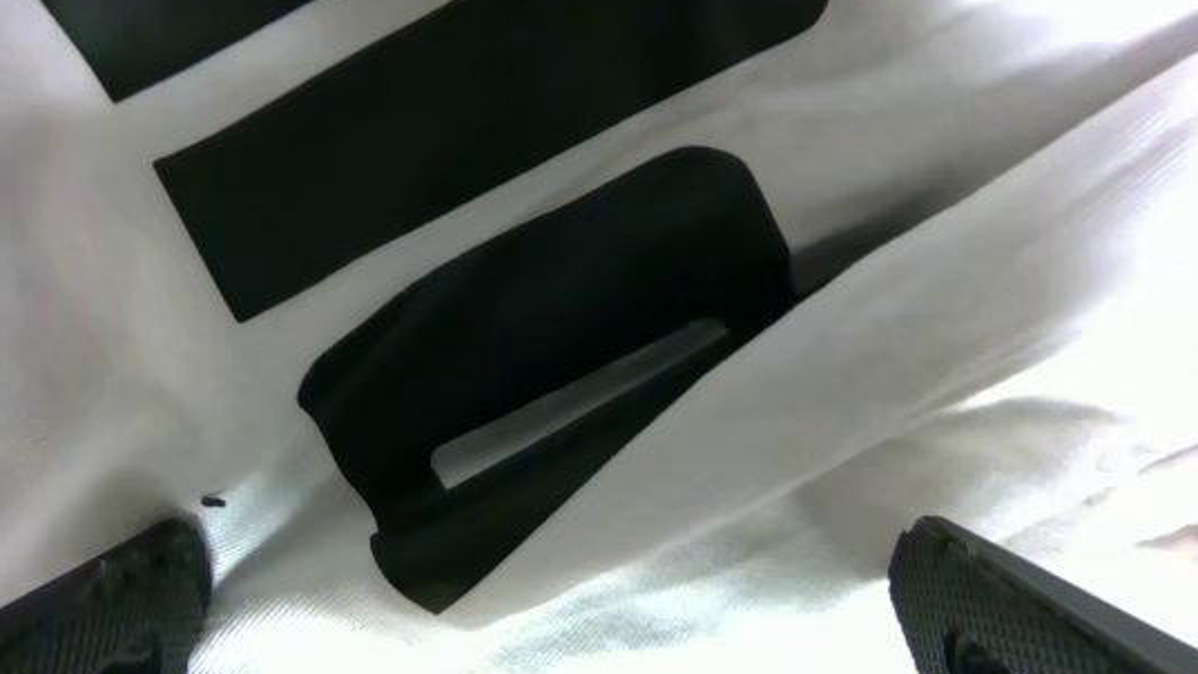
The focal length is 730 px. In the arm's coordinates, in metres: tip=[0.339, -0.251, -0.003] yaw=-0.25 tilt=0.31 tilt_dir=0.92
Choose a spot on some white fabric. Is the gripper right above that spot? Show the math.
White fabric: pixel (63, 398)
Spot straight below the gripper: (543, 552)
Gap right in the picture ≈ -0.060 m
Gap up in the picture ≈ 0.021 m
Picture right, in the arm's axes = (cos(yaw), sin(yaw)) = (cos(-0.25), sin(-0.25)) = (0.969, -0.247)
Picture up, in the arm's axes = (-sin(yaw), cos(yaw)) = (0.247, 0.969)
Move = gap right * picture right + gap up * picture up = -0.060 * (0.969, -0.247) + 0.021 * (0.247, 0.969) = (-0.053, 0.035) m
Target = tip + move = (0.339, -0.251) + (-0.053, 0.035) = (0.286, -0.216) m
Distance to move = sqrt((-0.053)^2 + 0.035^2) = 0.064 m
Lined up (within 0.02 m)? 0.064 >= 0.02, so no
